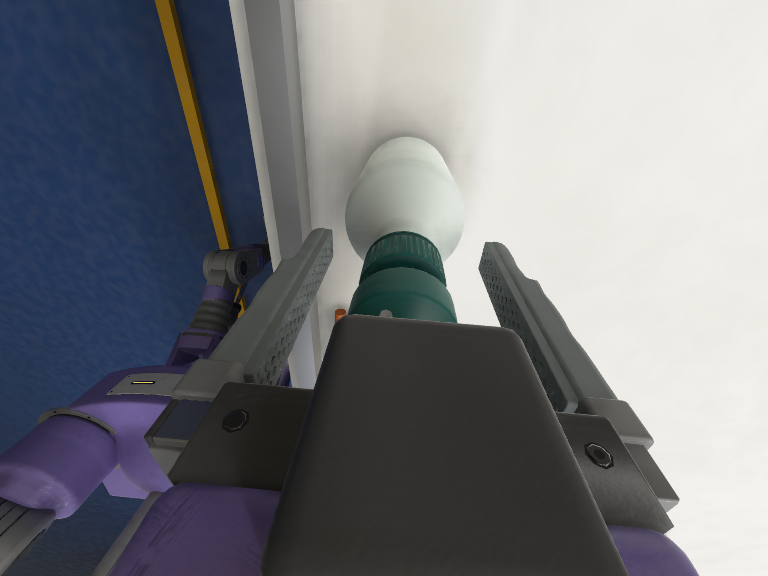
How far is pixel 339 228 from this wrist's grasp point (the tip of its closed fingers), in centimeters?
11.9

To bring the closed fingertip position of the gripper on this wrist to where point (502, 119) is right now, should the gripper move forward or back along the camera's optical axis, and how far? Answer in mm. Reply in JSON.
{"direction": "forward", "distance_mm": 49}

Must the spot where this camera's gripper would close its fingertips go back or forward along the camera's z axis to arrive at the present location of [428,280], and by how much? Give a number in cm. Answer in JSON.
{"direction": "back", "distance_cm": 7.9}

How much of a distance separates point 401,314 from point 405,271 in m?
0.016

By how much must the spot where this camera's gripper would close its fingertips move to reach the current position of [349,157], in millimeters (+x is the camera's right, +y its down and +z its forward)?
(-39, -80, 70)

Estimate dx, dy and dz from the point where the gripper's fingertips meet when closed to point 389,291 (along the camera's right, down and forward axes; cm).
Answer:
(-1.1, 2.2, -8.6)

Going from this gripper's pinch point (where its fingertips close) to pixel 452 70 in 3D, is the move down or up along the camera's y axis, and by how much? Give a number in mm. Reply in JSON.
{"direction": "up", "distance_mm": 123}

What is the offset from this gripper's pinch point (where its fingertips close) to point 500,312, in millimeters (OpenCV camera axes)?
(37, 32, -37)

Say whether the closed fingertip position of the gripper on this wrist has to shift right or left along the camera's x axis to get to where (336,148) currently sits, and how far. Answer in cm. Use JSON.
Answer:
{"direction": "left", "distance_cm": 4.9}

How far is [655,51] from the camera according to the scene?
0.191m

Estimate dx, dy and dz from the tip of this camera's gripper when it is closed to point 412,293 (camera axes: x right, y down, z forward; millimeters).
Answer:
(-5, 23, -87)

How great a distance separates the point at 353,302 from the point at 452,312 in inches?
1.12

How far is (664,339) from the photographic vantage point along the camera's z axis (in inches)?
12.27

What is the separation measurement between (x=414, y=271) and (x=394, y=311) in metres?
0.016

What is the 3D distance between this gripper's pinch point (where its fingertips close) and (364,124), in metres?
0.117

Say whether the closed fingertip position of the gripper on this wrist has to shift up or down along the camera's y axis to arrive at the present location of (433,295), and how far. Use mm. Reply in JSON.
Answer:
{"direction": "down", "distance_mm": 23}

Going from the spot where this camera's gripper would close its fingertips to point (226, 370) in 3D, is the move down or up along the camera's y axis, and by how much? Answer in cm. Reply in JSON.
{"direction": "down", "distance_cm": 4.2}

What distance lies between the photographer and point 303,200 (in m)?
0.241

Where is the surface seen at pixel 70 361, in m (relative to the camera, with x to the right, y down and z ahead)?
(-1.846, 0.433, 1.793)

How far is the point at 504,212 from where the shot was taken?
252 millimetres
